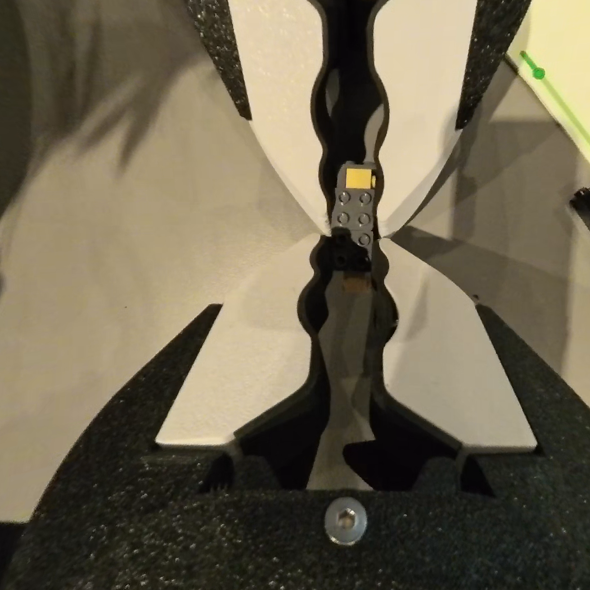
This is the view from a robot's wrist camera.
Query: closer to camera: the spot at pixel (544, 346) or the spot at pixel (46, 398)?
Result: the spot at pixel (544, 346)
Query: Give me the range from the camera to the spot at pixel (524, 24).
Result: 132 mm
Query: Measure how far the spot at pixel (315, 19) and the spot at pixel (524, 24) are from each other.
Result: 107 mm
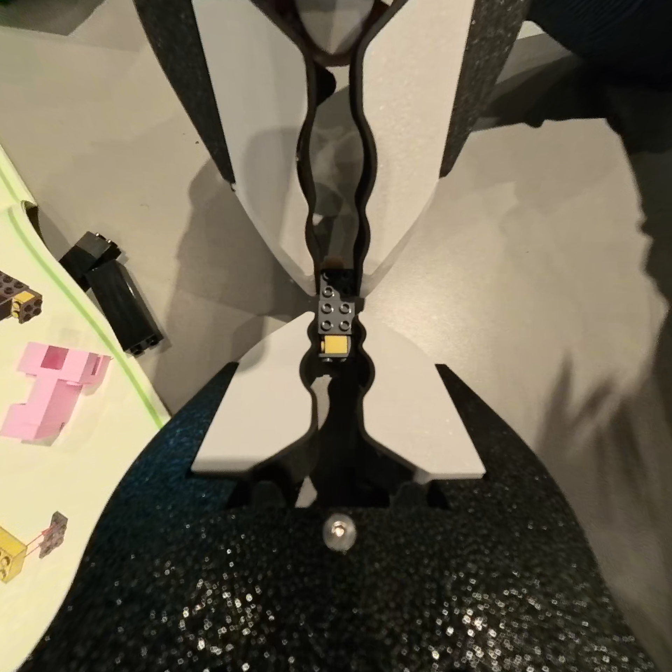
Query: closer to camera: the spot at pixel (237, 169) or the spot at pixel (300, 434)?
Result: the spot at pixel (300, 434)
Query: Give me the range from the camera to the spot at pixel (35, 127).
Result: 175 mm
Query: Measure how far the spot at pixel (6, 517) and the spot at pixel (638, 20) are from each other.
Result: 389 mm
